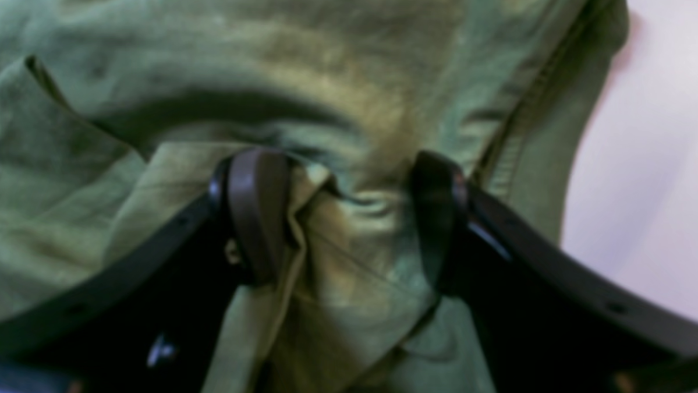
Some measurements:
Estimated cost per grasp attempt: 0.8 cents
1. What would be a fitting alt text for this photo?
Two dark gripper fingers press into a crumpled piece of fabric on a pale surface.
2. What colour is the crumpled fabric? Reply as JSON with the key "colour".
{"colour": "green"}
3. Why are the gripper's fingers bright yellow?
They aren't bright yellow; the gripper's fingers are black.
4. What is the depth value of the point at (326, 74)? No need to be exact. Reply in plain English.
Relative to the camera, the point at (326, 74) sits at a depth of 4 in.
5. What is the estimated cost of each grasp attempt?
0.8 cents
